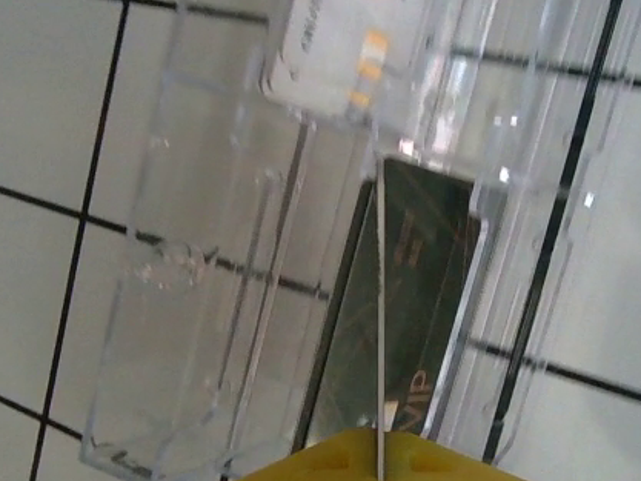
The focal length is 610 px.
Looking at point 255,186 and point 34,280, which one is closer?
point 255,186

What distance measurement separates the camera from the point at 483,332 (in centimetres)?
21.2

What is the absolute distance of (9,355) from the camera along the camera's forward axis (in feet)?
1.002

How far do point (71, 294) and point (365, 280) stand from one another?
17.9 cm

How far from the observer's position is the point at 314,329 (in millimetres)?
240

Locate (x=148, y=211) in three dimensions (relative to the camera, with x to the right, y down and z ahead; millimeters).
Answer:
(-74, -13, 271)

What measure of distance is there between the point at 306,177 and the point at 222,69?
0.060 meters

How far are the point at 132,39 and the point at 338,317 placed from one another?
0.177 m

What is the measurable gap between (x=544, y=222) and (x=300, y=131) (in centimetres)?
9.9

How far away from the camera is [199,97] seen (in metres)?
0.259

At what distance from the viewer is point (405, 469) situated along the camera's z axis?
77mm

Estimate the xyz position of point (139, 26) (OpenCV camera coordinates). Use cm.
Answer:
(-7.9, -9.3, 27.2)

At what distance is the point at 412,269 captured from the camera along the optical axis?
17.0 centimetres

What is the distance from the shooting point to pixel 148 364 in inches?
10.70

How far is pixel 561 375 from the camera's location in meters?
0.202

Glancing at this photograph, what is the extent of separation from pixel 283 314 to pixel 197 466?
79 mm

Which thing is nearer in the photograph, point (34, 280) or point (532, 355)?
point (532, 355)

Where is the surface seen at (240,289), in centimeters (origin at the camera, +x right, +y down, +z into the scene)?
(-3.2, 2.0, 25.2)

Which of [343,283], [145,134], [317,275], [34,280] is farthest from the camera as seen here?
[34,280]

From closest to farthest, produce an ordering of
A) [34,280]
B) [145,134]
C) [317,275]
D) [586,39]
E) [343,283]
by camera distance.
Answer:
[343,283], [586,39], [317,275], [145,134], [34,280]

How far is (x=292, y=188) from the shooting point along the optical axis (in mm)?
242

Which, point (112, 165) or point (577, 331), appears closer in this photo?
point (577, 331)

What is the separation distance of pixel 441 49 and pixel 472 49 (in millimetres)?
11
